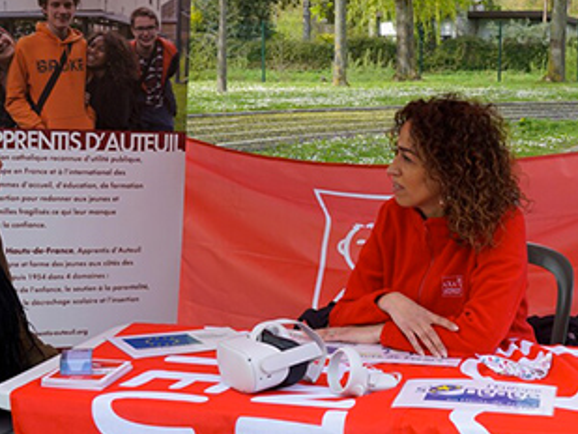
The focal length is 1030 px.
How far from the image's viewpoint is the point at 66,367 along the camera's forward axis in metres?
2.07

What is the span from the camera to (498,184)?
2.55 metres

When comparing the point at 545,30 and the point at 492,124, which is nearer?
the point at 492,124

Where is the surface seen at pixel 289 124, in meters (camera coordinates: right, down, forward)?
(0.00, -1.34, 14.81)

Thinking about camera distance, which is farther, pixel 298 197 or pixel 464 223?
pixel 298 197

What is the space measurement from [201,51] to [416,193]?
73.4ft

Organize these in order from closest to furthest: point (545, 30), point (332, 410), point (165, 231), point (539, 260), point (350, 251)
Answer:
point (332, 410) → point (539, 260) → point (165, 231) → point (350, 251) → point (545, 30)

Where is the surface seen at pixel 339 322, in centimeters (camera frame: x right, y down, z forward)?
(13, 27, 263)

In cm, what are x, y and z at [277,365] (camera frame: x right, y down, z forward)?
(-2, 28, 196)

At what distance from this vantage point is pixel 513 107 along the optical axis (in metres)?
16.3

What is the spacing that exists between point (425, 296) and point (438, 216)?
0.21 meters

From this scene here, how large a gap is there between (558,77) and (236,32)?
7.76 m

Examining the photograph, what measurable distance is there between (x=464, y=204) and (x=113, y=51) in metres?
1.92

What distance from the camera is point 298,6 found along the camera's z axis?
2866cm

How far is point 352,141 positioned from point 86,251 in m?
9.75

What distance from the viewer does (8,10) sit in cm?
386

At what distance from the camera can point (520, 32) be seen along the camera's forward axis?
79.1 feet

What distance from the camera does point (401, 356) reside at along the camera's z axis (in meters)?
2.35

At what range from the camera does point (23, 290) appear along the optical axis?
397 cm

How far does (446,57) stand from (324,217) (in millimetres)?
17923

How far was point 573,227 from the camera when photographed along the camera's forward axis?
4.78m

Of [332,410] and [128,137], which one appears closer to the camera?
[332,410]

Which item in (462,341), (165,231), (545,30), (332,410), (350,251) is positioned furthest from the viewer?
(545,30)
